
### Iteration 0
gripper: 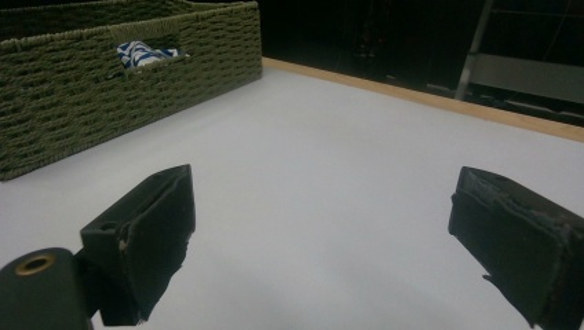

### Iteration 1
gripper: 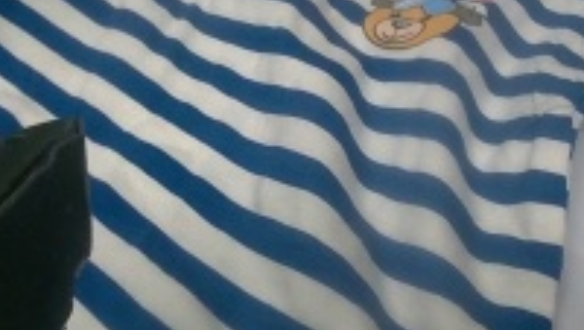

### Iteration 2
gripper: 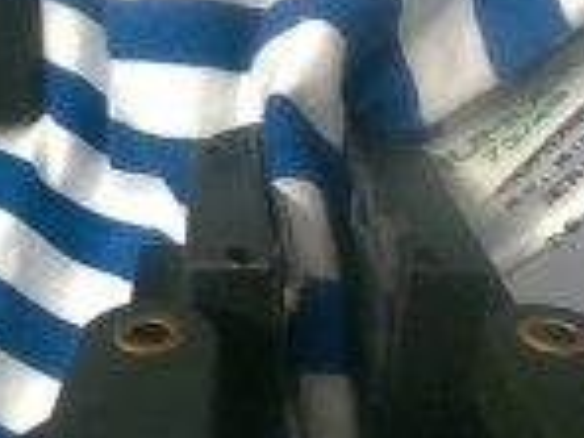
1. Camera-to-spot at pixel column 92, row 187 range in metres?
0.135
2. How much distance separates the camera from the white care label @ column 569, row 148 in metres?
0.106
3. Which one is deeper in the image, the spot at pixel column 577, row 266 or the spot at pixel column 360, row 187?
spot at pixel column 577, row 266
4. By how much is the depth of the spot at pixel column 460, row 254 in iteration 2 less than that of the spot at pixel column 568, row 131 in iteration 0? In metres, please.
0.312
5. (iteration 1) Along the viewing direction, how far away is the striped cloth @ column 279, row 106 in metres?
0.182
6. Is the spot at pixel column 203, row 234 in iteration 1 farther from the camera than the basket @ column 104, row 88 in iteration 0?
No.
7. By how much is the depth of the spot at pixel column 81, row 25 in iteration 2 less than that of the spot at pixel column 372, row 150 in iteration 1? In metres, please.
0.038
